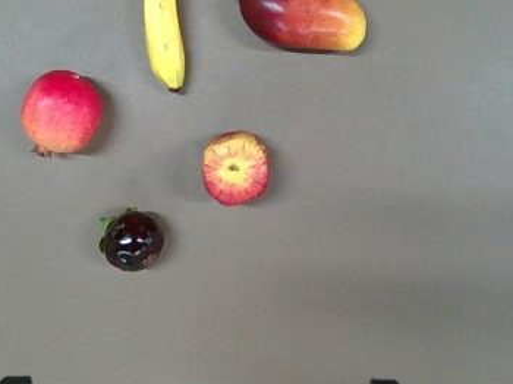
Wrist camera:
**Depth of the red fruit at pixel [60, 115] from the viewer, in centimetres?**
52.3 cm from the camera.

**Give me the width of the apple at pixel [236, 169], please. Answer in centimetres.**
About 6.1 cm across.

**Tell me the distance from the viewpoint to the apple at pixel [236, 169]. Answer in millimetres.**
I'd estimate 527 mm.

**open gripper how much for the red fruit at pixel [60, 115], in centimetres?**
I'd put it at 6.9 cm.

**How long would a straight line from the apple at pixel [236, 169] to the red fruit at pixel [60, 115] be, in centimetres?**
Roughly 17.0 cm.

